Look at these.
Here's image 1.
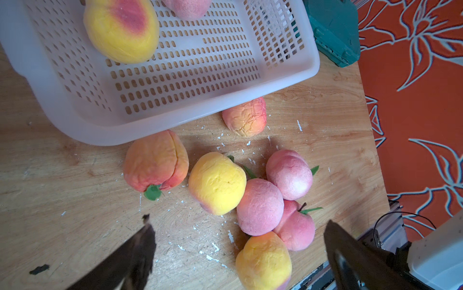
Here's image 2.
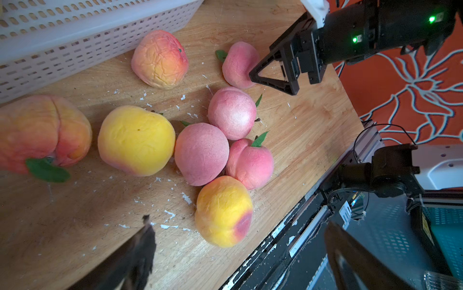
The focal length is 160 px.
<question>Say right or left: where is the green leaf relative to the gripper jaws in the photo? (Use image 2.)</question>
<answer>Left.</answer>
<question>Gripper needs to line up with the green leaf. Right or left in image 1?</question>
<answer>Left.</answer>
